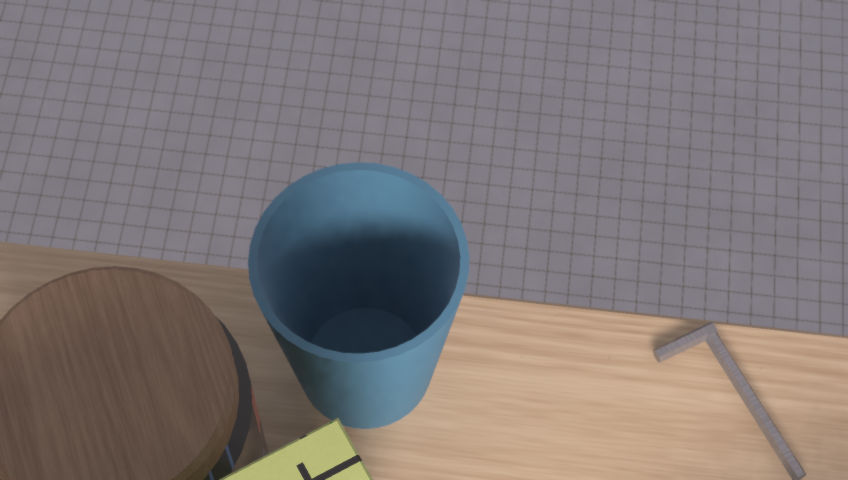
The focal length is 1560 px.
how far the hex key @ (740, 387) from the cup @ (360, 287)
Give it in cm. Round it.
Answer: 15 cm
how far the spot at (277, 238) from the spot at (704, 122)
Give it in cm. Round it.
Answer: 113 cm
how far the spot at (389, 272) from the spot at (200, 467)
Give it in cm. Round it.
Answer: 15 cm
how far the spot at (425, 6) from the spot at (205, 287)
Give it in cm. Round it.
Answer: 109 cm
